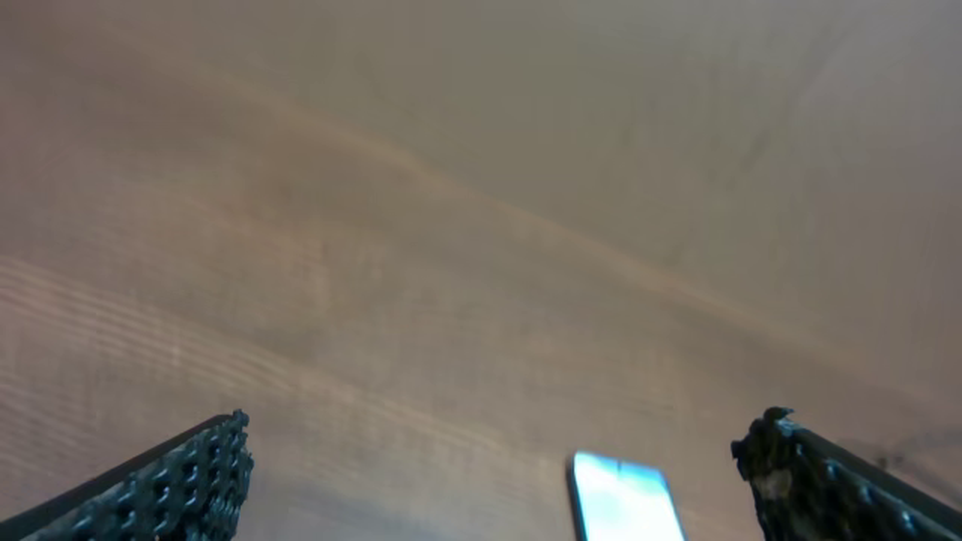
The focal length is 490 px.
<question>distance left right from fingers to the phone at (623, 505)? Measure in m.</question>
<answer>right: 0.091 meters</answer>
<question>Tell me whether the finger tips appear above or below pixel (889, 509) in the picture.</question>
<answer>above</answer>
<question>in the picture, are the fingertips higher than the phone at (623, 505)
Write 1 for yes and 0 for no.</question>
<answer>1</answer>
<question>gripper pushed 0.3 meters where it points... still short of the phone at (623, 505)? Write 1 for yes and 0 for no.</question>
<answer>0</answer>
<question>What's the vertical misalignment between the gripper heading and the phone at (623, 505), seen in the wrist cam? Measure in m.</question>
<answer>down: 0.202 meters</answer>
